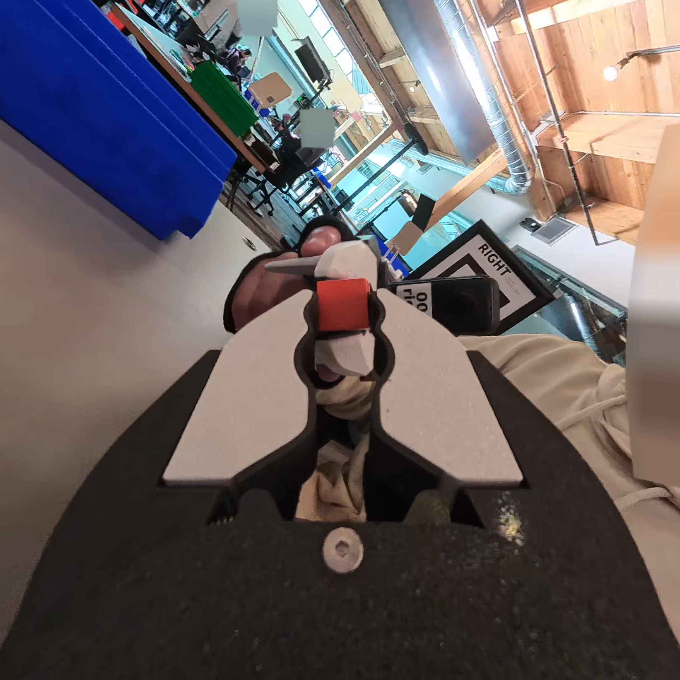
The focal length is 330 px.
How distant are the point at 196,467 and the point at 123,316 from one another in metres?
0.250

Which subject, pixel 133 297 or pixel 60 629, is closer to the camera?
pixel 60 629

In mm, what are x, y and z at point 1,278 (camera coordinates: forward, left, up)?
(207, 208, 40)

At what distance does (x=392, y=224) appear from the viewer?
3.813 metres

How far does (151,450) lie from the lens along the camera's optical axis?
0.070 m

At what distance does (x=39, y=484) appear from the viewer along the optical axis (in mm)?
164

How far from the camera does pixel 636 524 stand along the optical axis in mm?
268

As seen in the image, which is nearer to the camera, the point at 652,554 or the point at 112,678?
the point at 112,678

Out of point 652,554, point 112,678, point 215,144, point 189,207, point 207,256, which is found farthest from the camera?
point 215,144

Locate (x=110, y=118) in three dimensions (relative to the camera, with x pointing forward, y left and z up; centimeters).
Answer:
(29.4, 20.8, 20.3)

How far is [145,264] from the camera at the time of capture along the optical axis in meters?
0.330

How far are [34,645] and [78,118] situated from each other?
39.6cm

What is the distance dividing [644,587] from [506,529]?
1.9 centimetres

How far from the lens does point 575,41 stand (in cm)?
277.7

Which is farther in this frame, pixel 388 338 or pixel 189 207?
pixel 189 207

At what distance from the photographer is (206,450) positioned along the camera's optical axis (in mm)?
69

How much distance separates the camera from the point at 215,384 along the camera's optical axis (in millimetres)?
85

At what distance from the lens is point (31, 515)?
15.6cm

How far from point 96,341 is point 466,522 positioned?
25.7 cm

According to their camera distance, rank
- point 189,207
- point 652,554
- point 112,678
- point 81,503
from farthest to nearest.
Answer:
point 189,207 → point 652,554 → point 81,503 → point 112,678

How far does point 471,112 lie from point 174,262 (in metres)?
4.639

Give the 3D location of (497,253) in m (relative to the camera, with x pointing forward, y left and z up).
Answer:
(0.737, -0.357, 0.202)

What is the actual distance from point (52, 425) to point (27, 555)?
0.199 ft
